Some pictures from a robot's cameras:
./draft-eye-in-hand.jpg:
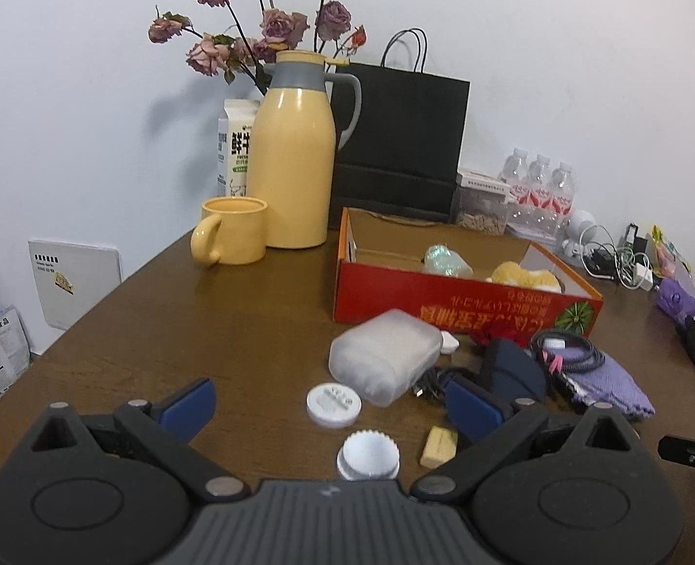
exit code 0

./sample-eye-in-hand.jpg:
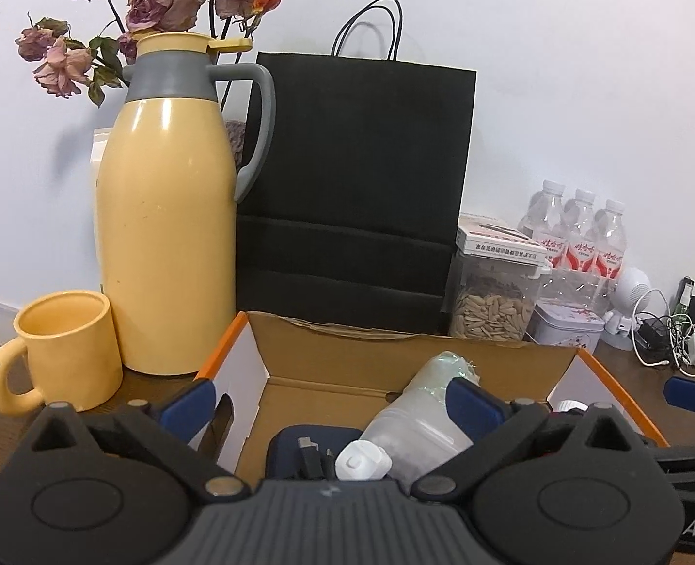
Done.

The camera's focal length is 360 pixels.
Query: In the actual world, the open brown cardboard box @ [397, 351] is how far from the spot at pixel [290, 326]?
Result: 9.4 centimeters
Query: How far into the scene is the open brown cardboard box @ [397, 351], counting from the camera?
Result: 30.9 centimeters
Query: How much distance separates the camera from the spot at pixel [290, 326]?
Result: 30.3 centimeters
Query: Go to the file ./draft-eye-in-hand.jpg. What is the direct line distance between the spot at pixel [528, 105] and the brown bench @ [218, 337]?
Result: 78.8 centimeters
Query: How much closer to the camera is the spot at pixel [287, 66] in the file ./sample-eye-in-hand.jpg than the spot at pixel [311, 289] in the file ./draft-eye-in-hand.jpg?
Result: 8.8 centimeters
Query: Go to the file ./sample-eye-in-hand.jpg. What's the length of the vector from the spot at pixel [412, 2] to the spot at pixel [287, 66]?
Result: 23.0 centimeters
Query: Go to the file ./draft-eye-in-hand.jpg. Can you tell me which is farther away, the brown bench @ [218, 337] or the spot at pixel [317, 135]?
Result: the spot at pixel [317, 135]
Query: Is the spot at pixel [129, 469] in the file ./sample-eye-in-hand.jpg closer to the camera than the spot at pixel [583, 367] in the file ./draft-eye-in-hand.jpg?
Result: yes
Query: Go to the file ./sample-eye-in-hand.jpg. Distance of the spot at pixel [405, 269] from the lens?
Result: 41.6 centimeters
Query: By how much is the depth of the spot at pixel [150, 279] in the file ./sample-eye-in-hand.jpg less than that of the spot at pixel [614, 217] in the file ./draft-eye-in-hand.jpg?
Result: 48.9 centimeters
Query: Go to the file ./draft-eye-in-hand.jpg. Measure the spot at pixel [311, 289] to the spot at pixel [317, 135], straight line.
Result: 23.8 centimeters
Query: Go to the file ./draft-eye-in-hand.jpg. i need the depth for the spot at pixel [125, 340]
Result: 30.2 centimeters
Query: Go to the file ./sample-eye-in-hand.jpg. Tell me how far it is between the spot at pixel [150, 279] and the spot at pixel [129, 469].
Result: 25.7 centimeters
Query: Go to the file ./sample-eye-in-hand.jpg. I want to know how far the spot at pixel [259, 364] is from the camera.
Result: 30.5 centimeters
